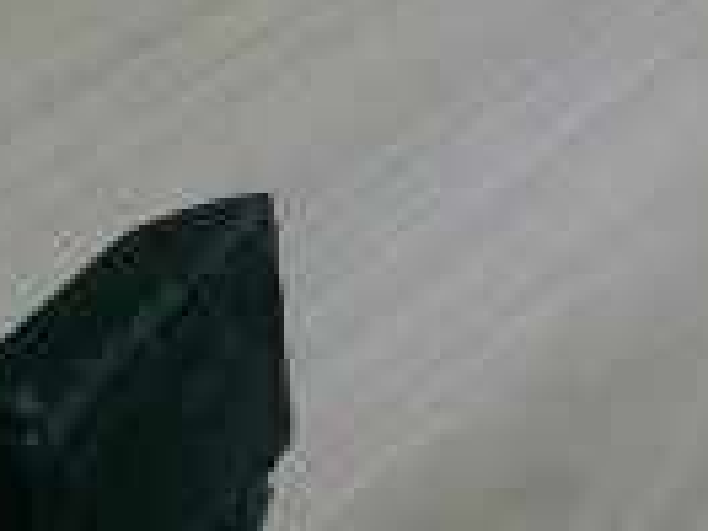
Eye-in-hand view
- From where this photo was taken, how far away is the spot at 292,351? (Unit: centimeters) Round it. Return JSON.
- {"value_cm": 24}
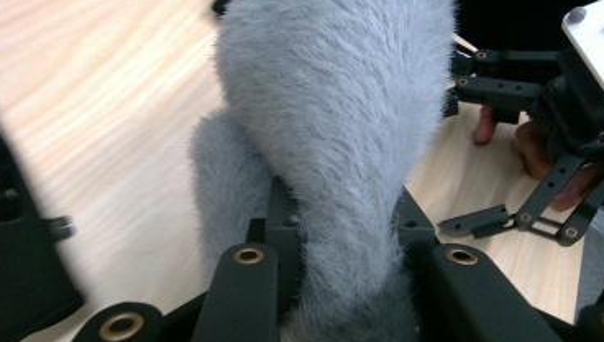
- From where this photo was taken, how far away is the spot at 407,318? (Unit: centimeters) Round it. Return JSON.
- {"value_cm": 8}
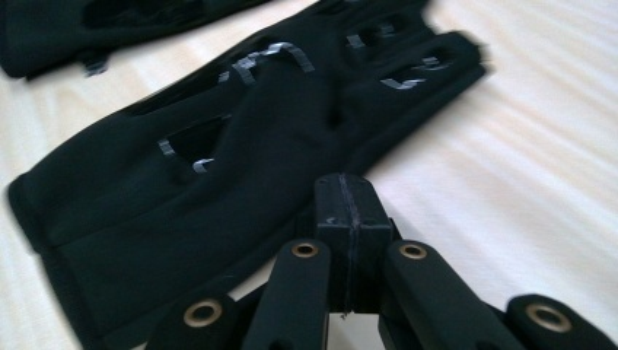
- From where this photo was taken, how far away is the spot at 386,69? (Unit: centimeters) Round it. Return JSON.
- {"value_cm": 12}
